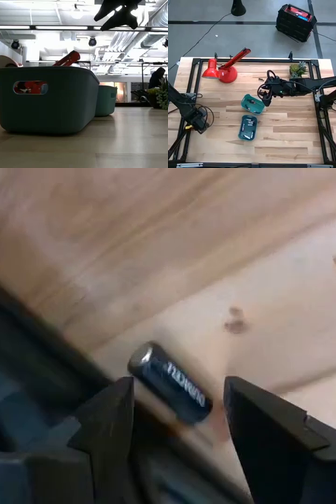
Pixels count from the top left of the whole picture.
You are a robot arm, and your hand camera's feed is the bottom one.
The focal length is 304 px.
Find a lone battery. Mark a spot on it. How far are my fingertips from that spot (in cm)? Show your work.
Where the fingertips would meet: pixel (183, 391), depth ~ 11.0 cm
Lone battery: pixel (170, 383), depth ~ 11.1 cm
Ahead = object depth - fingertip depth = 11.1 - 11.0 = 0.1 cm
Right of the fingertips ~ -0.5 cm
Down from the fingertips ~ -0.3 cm
Distance = sqrt(ahead**2 + right**2 + down**2) = sqrt(0.1**2 + (-0.5)**2 + (-0.3)**2) = 0.6 cm
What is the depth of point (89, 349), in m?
0.118
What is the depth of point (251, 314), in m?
0.099
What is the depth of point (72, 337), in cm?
11.5
